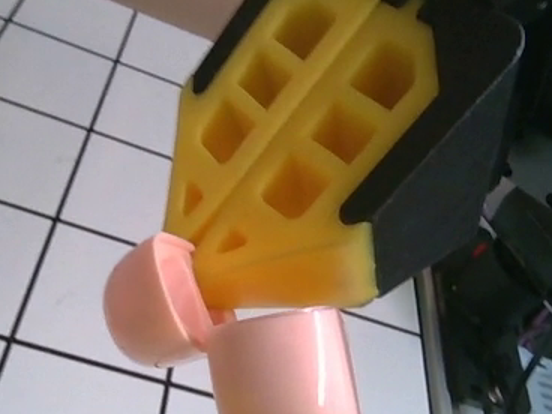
Who's closer to the camera, pixel (36,320) or pixel (428,93)? Tell me briefly. That's pixel (428,93).
Find the depth of pixel (527,321). Give it in mm. Tell me briefly. I'd say 502 millimeters.
How far is pixel (480,5) located from pixel (527,321)? Give it in mm. Tell me briefly. About 454 millimeters apart.
Distance of pixel (12,251) from the lens? Give it in mm. Tell me briefly. Depth: 374 millimeters.
Need to know the nearer one: pixel (531,384) or pixel (480,5). Tell me briefly. Pixel (480,5), by the look of it.
please estimate depth for pixel (146,272)
Give it in mm. Tell me briefly. 87 millimeters from the camera.
